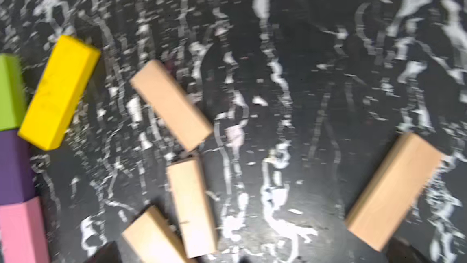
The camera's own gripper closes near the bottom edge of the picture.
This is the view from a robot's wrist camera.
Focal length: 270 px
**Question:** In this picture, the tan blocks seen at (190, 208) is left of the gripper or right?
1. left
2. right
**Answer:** 1

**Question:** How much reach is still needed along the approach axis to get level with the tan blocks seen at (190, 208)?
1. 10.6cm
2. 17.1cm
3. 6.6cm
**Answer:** 1

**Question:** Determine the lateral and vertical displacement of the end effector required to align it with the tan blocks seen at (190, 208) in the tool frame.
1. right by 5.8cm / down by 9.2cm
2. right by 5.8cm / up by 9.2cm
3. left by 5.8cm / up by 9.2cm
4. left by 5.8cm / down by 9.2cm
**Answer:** 4

